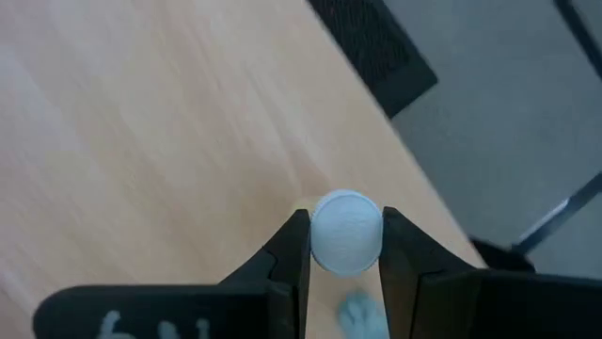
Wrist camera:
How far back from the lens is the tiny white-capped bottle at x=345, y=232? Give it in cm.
10 cm
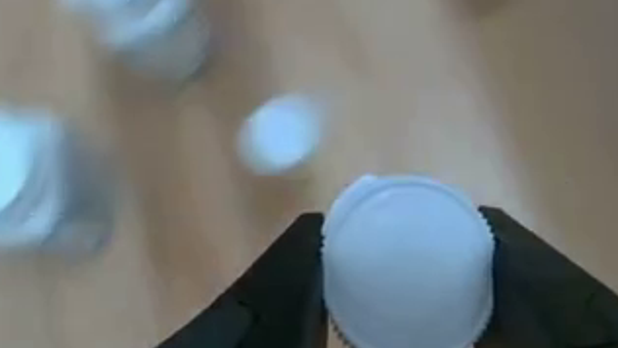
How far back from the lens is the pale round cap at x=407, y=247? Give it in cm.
9 cm
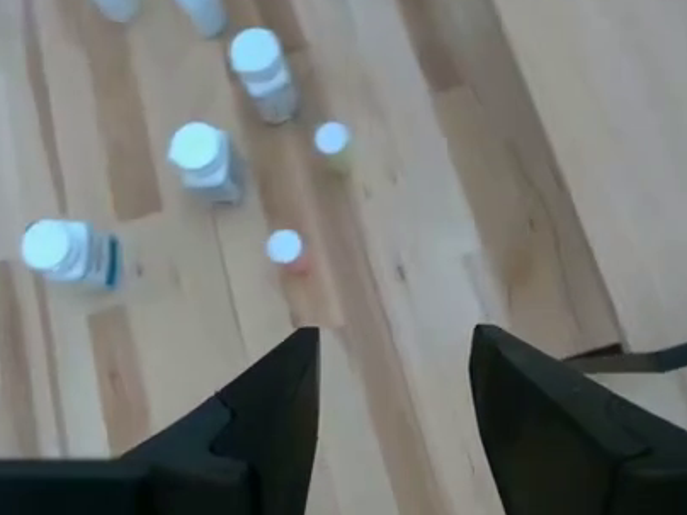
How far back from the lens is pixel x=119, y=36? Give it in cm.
56 cm
